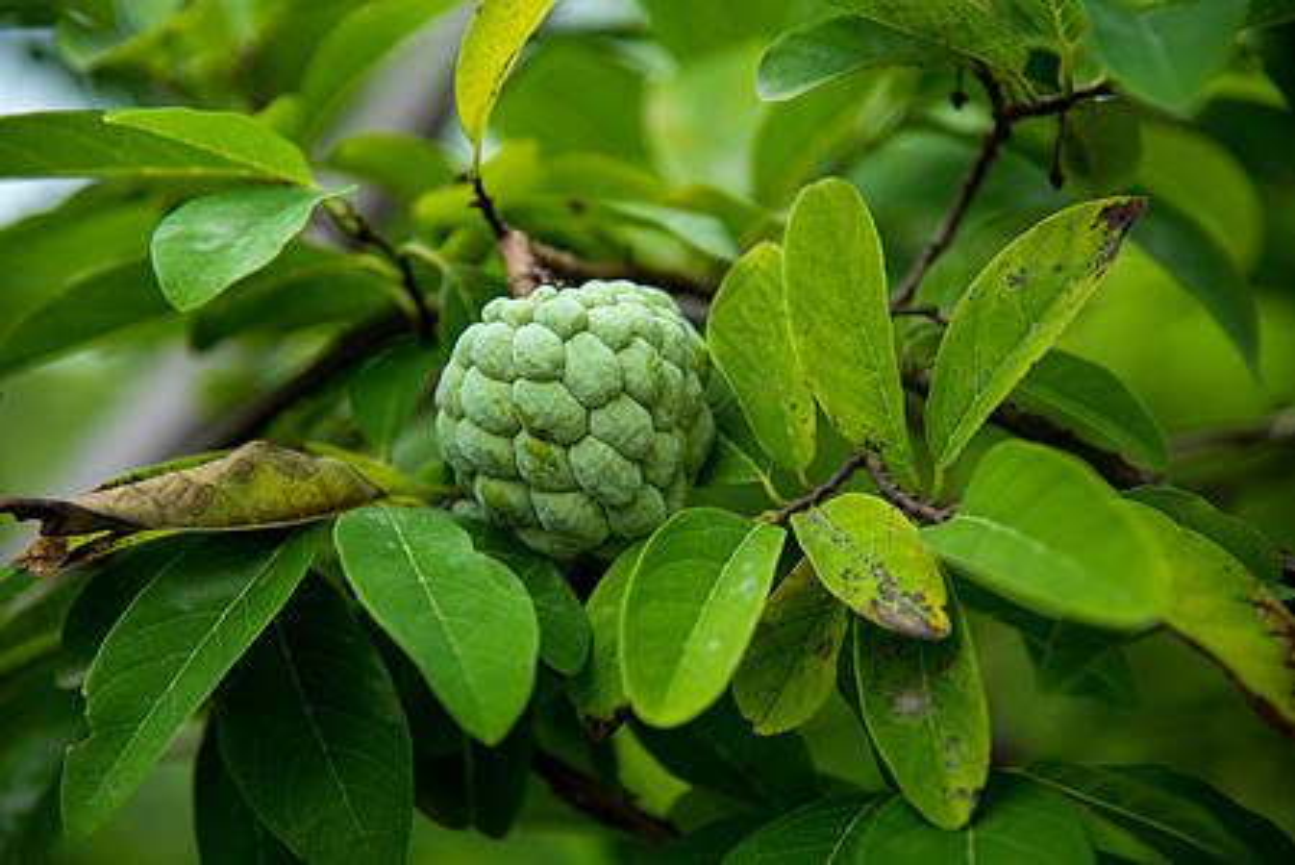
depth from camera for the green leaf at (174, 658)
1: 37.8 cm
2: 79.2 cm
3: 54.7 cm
1

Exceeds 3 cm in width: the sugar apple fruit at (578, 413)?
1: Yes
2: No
1

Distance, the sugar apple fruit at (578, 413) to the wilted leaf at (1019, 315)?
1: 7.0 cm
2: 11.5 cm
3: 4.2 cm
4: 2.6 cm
2

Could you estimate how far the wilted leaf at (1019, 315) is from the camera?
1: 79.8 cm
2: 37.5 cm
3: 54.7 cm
2

